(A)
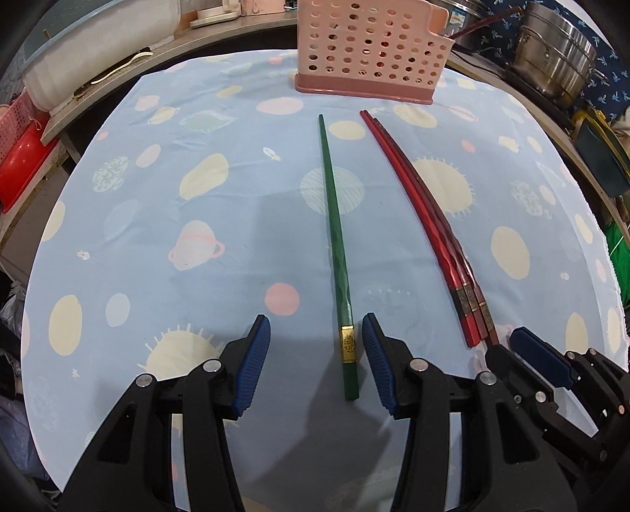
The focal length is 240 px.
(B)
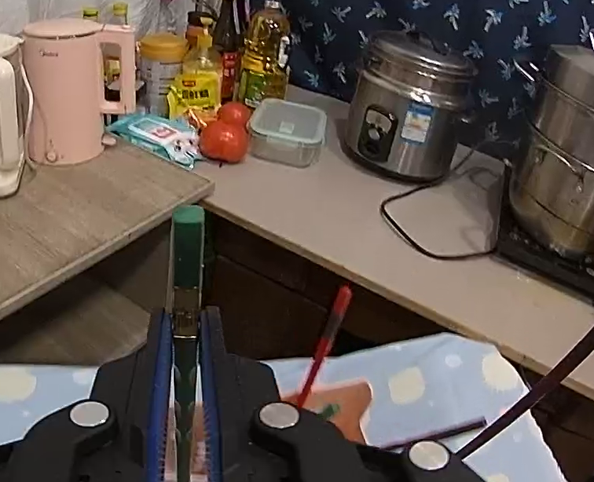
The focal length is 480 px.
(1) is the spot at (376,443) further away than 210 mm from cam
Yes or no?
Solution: yes
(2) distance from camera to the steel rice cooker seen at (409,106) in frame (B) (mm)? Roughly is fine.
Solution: Roughly 862 mm from the viewpoint.
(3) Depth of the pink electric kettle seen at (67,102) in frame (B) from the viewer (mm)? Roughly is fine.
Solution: Its depth is about 681 mm.
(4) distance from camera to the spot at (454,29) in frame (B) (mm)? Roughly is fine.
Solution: It's about 1023 mm away.
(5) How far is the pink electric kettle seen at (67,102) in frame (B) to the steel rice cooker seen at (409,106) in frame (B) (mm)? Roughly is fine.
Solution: roughly 604 mm
